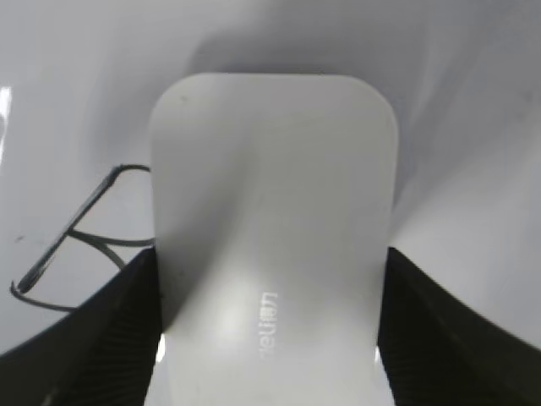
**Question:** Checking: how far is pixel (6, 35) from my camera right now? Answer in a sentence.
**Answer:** I'd say 13.0 cm.

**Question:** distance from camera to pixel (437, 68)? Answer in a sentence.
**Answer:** Its depth is about 12.8 cm.

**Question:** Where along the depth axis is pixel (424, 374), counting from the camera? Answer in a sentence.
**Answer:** It's about 8.5 cm away.

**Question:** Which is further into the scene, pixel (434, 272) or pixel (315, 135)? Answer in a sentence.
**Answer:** I'd go with pixel (434, 272).

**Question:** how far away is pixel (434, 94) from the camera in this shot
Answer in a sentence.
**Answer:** It's 13.1 cm away.

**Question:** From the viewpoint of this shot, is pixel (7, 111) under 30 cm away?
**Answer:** Yes.

